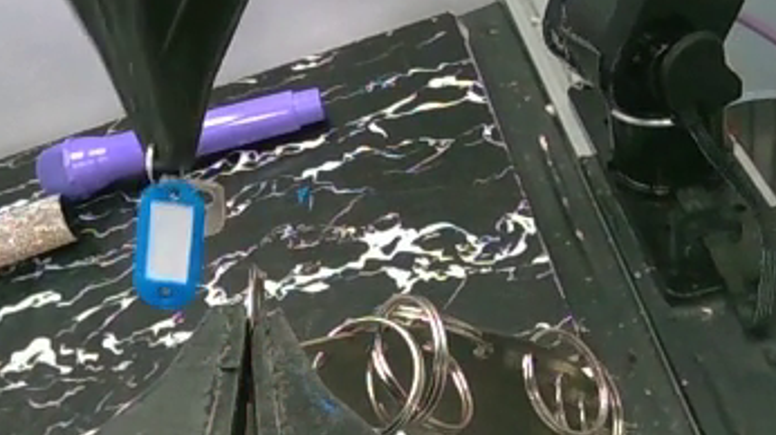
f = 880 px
Dragging the purple pen at <79, 169> to the right in the image: toward the centre or away from the centre?
(A) toward the centre
(B) away from the centre
(A) toward the centre

For the purple pen at <79, 169> to come late in a sideways sweep across the picture, which side should the sweep start on, right or left?
(A) left
(B) right
(B) right

